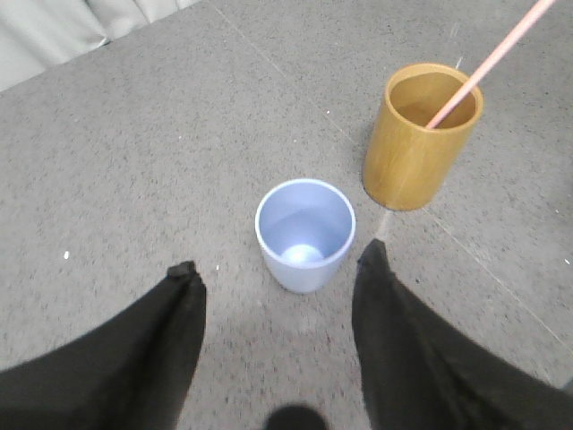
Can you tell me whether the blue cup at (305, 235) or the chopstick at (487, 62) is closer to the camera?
the chopstick

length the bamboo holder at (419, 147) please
roughly 0.149 m

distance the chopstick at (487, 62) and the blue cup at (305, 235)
roughly 0.211 m

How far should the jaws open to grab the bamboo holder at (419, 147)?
roughly 0.079 m

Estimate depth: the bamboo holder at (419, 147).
roughly 0.366 m

